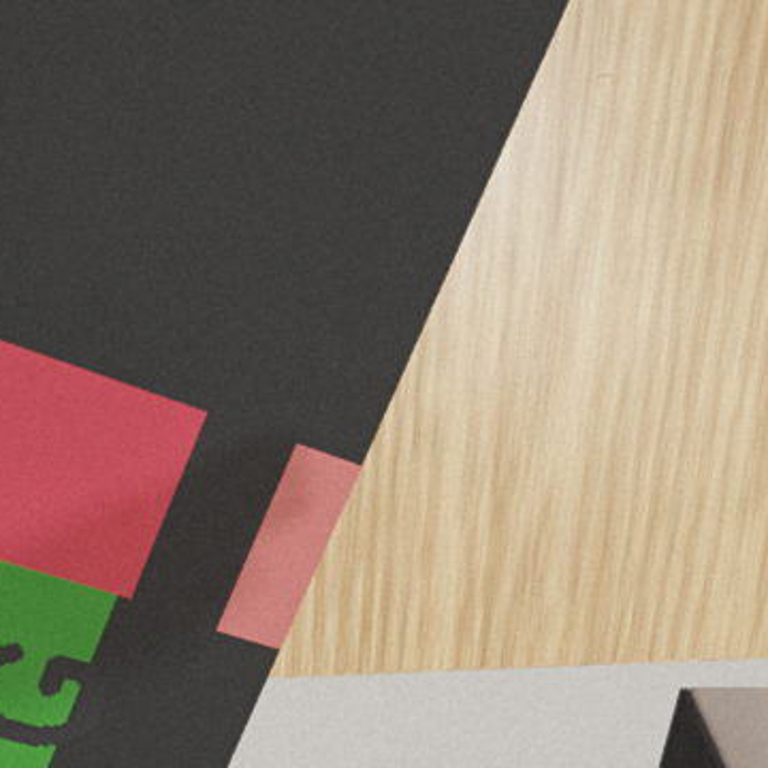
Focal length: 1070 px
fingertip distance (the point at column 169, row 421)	7.6 cm
